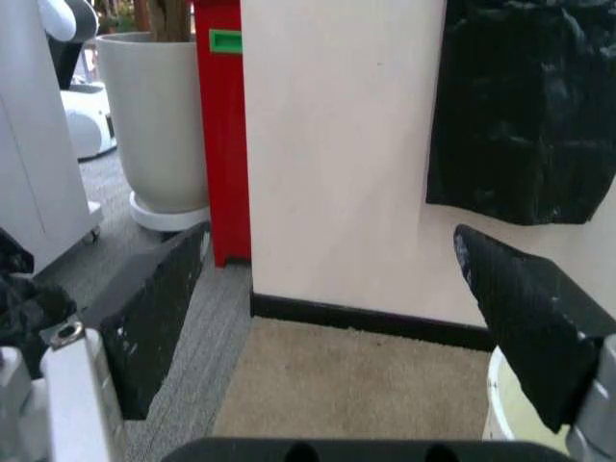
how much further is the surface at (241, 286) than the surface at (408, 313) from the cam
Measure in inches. 6.3 in
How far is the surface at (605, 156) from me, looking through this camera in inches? 20.7 in
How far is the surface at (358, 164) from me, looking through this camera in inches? 26.2 in
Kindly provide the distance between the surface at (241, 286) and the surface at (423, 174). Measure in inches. 22.3 in
